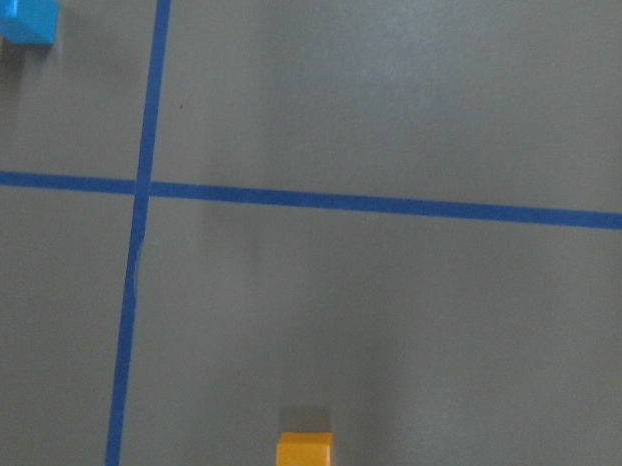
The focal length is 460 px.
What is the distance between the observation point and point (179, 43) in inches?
12.30

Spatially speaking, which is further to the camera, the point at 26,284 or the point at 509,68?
the point at 26,284

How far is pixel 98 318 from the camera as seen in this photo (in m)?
0.305

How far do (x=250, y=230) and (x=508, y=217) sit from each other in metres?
0.163

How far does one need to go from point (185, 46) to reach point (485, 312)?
262mm

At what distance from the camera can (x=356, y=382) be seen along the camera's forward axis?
288mm

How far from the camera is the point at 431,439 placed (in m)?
0.281

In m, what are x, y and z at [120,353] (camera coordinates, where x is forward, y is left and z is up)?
(0.302, 0.124, -0.079)

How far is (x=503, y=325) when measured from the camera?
0.281 metres

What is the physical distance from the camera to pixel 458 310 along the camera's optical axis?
0.284 m

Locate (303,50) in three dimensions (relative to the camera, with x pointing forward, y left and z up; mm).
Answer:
(304, 5, 120)

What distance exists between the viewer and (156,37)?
0.314 meters

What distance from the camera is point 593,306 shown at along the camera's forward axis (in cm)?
27.7

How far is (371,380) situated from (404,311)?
47 millimetres

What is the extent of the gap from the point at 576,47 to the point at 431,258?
0.529ft

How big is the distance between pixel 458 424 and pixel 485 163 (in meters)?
0.162

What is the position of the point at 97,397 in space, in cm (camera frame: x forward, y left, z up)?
(30.2, 13.9, -10.7)

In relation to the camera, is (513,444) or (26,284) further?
(26,284)

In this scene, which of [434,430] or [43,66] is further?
[43,66]

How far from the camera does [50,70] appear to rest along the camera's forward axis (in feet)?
1.051

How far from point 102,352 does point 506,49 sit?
1.070 ft
